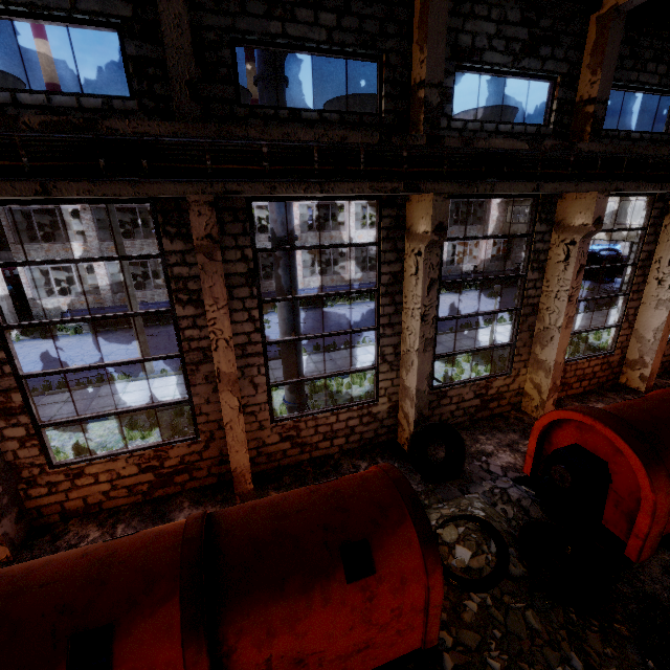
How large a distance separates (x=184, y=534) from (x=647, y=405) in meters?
9.02

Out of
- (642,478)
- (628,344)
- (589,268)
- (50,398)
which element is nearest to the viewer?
(642,478)

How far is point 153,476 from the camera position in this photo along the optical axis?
761 cm

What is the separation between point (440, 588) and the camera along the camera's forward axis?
4555mm

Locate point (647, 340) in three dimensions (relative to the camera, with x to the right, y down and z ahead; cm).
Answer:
(1043, 19, 1118)

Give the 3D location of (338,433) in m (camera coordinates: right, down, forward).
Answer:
(0.10, 2.63, 8.90)

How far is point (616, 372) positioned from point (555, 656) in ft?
34.2

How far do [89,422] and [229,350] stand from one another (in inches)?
344

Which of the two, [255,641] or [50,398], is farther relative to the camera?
[50,398]

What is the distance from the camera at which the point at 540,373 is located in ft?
32.9

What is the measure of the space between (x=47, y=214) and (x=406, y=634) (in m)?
33.5

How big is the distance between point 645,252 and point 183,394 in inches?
662

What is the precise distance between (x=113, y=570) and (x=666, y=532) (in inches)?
372

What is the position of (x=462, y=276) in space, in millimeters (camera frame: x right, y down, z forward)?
(11230, -5130, 29578)

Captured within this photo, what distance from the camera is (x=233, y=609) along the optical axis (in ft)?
12.7

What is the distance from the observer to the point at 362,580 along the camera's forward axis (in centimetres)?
429

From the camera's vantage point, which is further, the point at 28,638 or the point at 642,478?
the point at 642,478

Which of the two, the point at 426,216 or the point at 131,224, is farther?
the point at 131,224

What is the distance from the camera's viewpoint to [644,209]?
1030 centimetres

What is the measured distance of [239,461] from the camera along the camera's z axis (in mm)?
7277

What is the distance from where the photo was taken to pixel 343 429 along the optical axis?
8906mm

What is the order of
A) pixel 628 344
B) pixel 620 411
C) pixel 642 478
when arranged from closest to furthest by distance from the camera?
pixel 642 478 → pixel 620 411 → pixel 628 344

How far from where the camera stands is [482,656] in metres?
4.80
